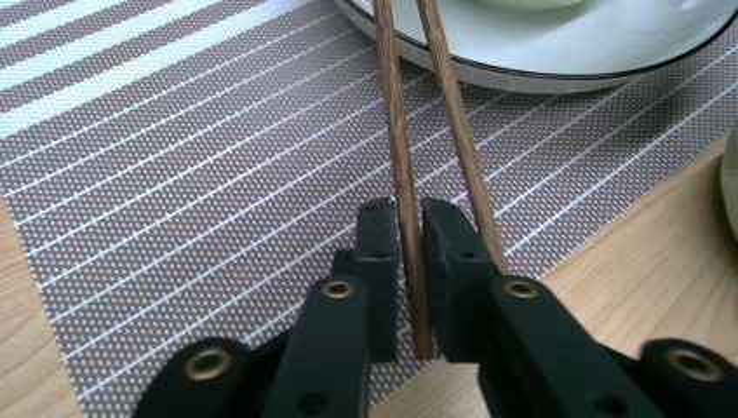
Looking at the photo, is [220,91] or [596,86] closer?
[596,86]

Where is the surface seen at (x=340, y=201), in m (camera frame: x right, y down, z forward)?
(-0.011, -0.003, 0.135)

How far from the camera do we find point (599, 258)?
0.426ft

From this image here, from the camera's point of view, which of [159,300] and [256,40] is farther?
[256,40]

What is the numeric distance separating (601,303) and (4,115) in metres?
0.228

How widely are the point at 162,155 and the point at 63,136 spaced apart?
4.0cm

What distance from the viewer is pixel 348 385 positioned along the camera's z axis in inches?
1.95

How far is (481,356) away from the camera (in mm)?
74

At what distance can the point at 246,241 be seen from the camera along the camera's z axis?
0.129m

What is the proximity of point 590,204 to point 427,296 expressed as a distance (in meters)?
0.086

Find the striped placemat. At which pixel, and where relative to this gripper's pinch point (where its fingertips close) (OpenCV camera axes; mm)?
(218,175), offset (-65, -20, 24)

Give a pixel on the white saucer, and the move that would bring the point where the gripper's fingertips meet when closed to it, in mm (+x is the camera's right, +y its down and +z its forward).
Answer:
[556,60], offset (66, -68, 39)

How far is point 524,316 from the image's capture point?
6.1 centimetres

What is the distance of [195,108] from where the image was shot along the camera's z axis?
0.148 metres

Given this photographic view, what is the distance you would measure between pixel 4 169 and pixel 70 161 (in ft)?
0.073

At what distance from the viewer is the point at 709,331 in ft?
0.398

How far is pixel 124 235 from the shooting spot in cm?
12.8

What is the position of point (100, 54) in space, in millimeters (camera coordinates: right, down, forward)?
(-113, -65, 157)
